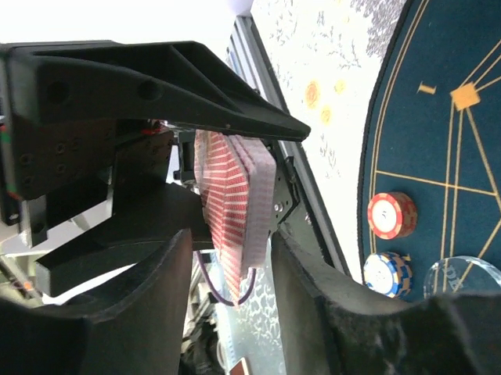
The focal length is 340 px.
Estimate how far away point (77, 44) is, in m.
0.13
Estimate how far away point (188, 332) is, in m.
1.09
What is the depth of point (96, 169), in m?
0.16
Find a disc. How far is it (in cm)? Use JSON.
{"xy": [392, 208], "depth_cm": 28.1}
